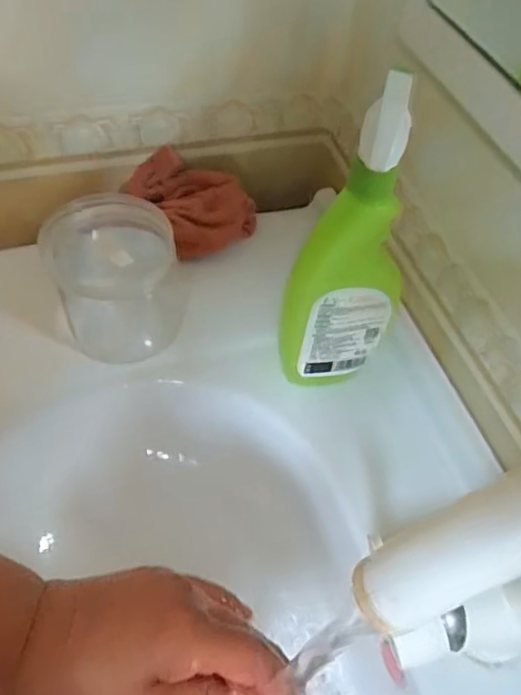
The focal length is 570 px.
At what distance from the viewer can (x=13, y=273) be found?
55.1 centimetres

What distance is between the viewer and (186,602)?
10.69 inches

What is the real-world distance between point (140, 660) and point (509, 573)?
0.185 m

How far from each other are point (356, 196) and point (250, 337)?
0.649 ft

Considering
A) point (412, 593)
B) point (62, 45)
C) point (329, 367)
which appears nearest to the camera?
point (412, 593)

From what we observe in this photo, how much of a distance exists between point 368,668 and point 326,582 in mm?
76

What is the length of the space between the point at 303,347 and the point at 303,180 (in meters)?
0.306

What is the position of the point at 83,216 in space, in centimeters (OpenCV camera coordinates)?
(-14.4, -10.7, 46.8)

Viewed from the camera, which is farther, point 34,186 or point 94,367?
point 34,186

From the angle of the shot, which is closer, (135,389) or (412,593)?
(412,593)

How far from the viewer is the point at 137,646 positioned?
25.4cm

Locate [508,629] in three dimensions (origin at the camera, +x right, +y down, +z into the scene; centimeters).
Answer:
(14.6, 16.5, 33.7)

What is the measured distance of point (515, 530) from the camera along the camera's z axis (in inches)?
5.12

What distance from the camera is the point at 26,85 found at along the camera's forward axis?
581 millimetres

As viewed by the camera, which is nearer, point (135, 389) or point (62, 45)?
point (135, 389)

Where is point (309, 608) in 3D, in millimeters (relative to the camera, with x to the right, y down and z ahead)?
(43, 229, 503)

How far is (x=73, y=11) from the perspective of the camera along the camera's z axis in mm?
525

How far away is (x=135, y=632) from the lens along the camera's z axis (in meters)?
0.257

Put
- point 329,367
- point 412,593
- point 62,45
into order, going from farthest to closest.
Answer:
point 62,45
point 329,367
point 412,593

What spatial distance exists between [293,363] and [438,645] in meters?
0.230

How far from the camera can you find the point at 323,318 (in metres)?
0.443

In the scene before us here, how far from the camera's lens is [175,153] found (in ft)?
1.968

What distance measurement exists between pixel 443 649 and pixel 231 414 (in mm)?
239
